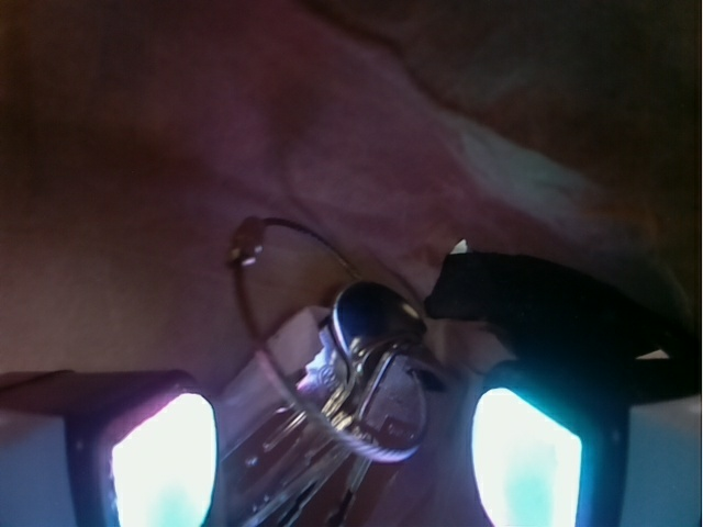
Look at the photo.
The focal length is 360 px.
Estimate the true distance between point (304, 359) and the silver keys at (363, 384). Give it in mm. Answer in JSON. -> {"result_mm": 14}
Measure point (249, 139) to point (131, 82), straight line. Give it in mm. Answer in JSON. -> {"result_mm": 23}
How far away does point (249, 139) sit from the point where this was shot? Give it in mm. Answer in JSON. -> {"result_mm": 74}
